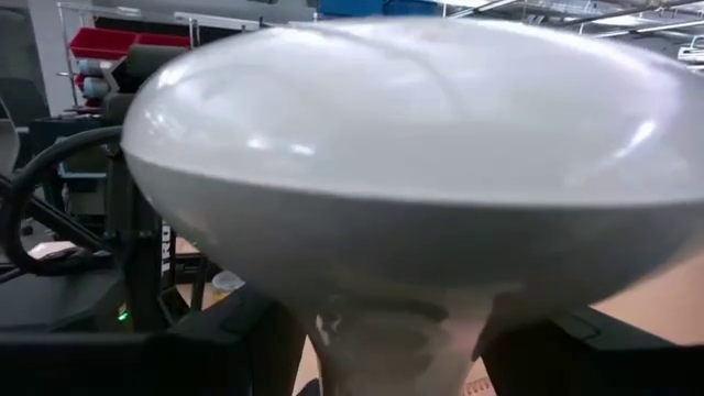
A string stretched from point column 529, row 365 to point column 92, row 376 would measure 7 cm.
The depth offset of point column 111, row 224 relative to point column 68, row 262 is 4 cm.
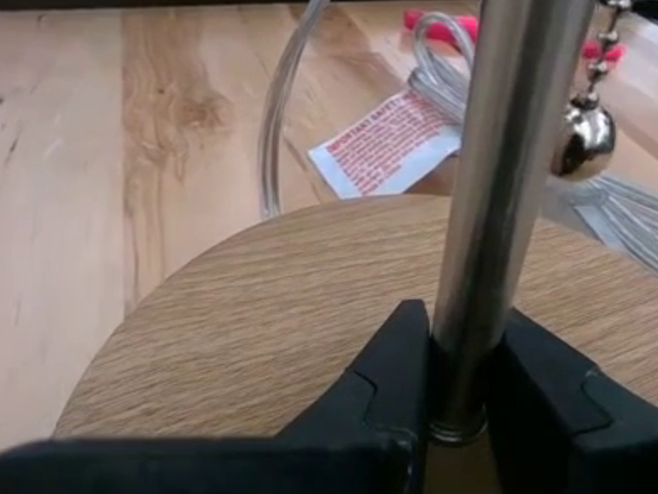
A string stretched from point column 562, row 63 to point column 411, row 212 would measure 9 cm.
The depth offset of point column 597, row 313 relative to point column 562, row 63 is 6 cm.
